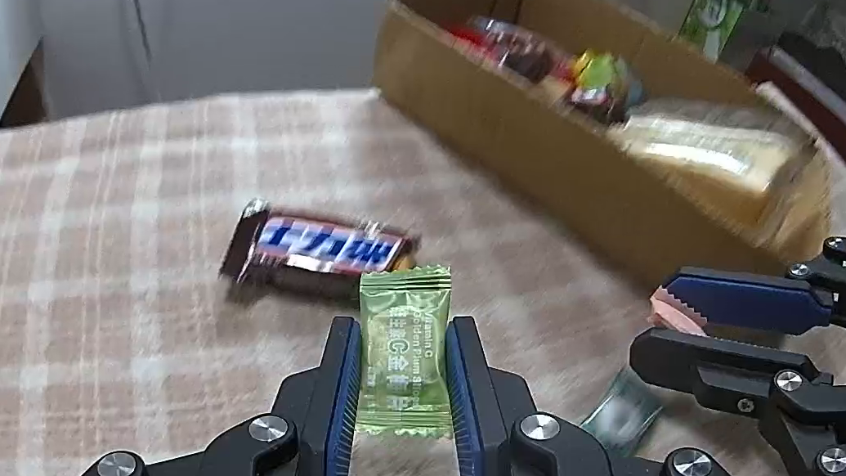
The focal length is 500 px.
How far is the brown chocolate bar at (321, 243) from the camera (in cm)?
19.0
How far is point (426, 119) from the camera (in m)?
0.272
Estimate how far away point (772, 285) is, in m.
0.131
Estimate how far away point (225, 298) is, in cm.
18.4
